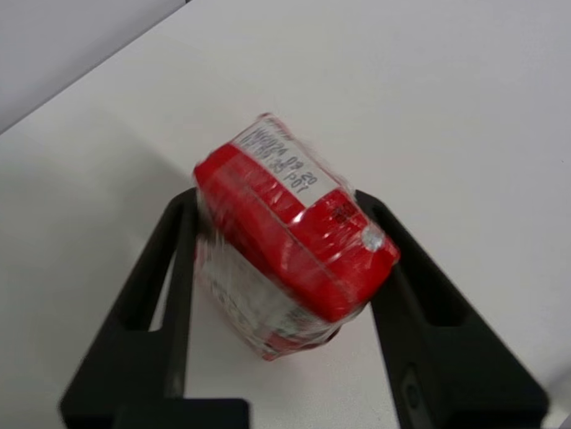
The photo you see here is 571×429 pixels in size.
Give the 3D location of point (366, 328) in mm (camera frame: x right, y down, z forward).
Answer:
(33, 48, 170)

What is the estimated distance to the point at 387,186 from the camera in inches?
7.83

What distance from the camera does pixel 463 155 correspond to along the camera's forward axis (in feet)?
0.696

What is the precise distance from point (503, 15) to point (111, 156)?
9.65 inches

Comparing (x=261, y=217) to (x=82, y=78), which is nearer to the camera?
(x=261, y=217)

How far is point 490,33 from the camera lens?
0.251 meters

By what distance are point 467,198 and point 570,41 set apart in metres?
0.136

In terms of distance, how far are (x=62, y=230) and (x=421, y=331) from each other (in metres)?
0.153

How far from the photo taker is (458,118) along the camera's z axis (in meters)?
0.221

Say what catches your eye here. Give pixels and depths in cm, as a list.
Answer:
- milk (292, 236): 9.0 cm

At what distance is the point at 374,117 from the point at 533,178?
84 mm

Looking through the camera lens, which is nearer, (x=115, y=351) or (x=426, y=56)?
(x=115, y=351)

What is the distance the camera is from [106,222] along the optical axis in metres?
0.173

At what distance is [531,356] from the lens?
0.175 meters

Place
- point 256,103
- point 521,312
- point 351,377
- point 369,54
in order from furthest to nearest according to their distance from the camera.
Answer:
point 369,54 → point 256,103 → point 521,312 → point 351,377

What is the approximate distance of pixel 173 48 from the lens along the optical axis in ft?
0.713

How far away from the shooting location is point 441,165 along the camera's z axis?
0.208 m

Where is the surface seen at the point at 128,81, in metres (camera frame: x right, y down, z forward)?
(-0.083, -0.070, 0.205)
